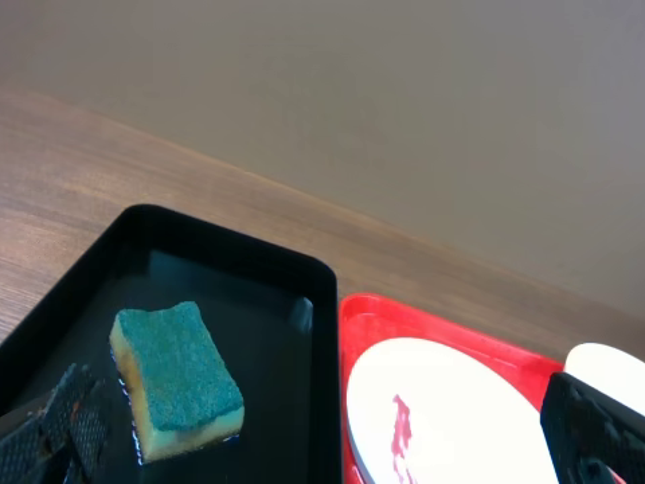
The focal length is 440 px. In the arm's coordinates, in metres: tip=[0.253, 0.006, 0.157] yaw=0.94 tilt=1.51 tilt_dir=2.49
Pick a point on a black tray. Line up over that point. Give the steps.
Black tray: at (165, 260)
Going straight down, the gripper lands: below the picture
Gap right in the picture ≈ -0.082 m
Gap up in the picture ≈ 0.257 m
Picture right, in the arm's axes = (cos(yaw), sin(yaw)) = (cos(0.94), sin(0.94)) = (0.590, 0.808)
Picture up, in the arm's axes = (-sin(yaw), cos(yaw)) = (-0.808, 0.590)
Move = gap right × picture right + gap up × picture up = -0.082 × (0.590, 0.808) + 0.257 × (-0.808, 0.590) = (-0.256, 0.085) m
Goal = tip + move = (0.253, 0.006) + (-0.256, 0.085) = (-0.003, 0.091) m
Distance to move = √((-0.256)² + 0.085²) = 0.270 m
Lined up before moving (within 0.02 m)? 0.270 ≥ 0.02, so no
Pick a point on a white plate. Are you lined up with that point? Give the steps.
White plate: at (476, 442)
Going straight down, the gripper lands: below the picture
Gap right in the picture ≈ 0.193 m
Gap up in the picture ≈ 0.150 m
Picture right, in the arm's axes = (cos(yaw), sin(yaw)) = (cos(0.94), sin(0.94)) = (0.590, 0.808)
Picture up, in the arm's axes = (-sin(yaw), cos(yaw)) = (-0.808, 0.590)
Move = gap right × picture right + gap up × picture up = 0.193 × (0.590, 0.808) + 0.150 × (-0.808, 0.590) = (-0.007, 0.244) m
Goal = tip + move = (0.253, 0.006) + (-0.007, 0.244) = (0.246, 0.250) m
Distance to move = √((-0.007)² + 0.244²) = 0.244 m
Lined up (within 0.02 m)? 0.244 ≥ 0.02, so no
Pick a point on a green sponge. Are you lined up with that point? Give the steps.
Green sponge: at (180, 385)
Going straight down, the gripper lands: below the picture
Gap right in the picture ≈ -0.032 m
Gap up in the picture ≈ 0.109 m
Picture right, in the arm's axes = (cos(yaw), sin(yaw)) = (cos(0.94), sin(0.94)) = (0.590, 0.808)
Picture up, in the arm's axes = (-sin(yaw), cos(yaw)) = (-0.808, 0.590)
Move = gap right × picture right + gap up × picture up = -0.032 × (0.590, 0.808) + 0.109 × (-0.808, 0.590) = (-0.107, 0.038) m
Goal = tip + move = (0.253, 0.006) + (-0.107, 0.038) = (0.146, 0.044) m
Distance to move = √((-0.107)² + 0.038²) = 0.114 m
Lined up (within 0.02 m)? 0.114 ≥ 0.02, so no
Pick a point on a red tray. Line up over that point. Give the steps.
Red tray: at (376, 320)
Going straight down, the gripper lands: below the picture
Gap right in the picture ≈ 0.120 m
Gap up in the picture ≈ 0.263 m
Picture right, in the arm's axes = (cos(yaw), sin(yaw)) = (cos(0.94), sin(0.94)) = (0.590, 0.808)
Picture up, in the arm's axes = (-sin(yaw), cos(yaw)) = (-0.808, 0.590)
Move = gap right × picture right + gap up × picture up = 0.120 × (0.590, 0.808) + 0.263 × (-0.808, 0.590) = (-0.142, 0.252) m
Goal = tip + move = (0.253, 0.006) + (-0.142, 0.252) = (0.111, 0.258) m
Distance to move = √((-0.142)² + 0.252²) = 0.289 m
Lined up before moving (within 0.02 m)? 0.289 ≥ 0.02, so no
